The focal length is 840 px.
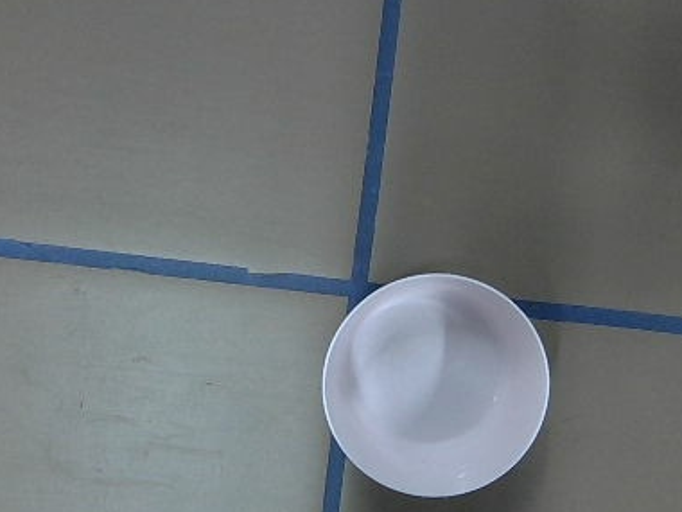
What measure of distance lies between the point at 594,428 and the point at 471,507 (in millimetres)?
87

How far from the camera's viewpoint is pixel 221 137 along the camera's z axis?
0.477 meters

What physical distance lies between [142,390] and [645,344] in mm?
294

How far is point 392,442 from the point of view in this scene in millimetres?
479

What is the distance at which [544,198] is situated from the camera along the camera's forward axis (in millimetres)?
478

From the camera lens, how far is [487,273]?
482mm

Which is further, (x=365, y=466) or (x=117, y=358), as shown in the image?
(x=117, y=358)

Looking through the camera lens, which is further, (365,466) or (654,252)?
(654,252)

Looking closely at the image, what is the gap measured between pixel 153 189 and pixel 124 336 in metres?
0.087

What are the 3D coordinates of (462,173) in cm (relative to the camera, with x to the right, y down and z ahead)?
(6.9, -4.7, 47.8)

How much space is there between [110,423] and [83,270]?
91 mm

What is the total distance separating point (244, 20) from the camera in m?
0.471

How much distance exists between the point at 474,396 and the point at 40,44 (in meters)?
0.316

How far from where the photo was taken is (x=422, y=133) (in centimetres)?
47.6

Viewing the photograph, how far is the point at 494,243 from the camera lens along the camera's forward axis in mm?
481

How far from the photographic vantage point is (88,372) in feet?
1.606

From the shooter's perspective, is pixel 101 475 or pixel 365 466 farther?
pixel 101 475

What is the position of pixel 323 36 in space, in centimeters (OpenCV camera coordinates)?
(-0.9, -12.2, 47.2)

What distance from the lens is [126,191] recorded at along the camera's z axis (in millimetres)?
481

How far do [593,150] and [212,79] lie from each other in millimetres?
218

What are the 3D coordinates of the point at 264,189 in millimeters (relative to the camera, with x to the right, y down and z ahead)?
(-43, -38, 480)
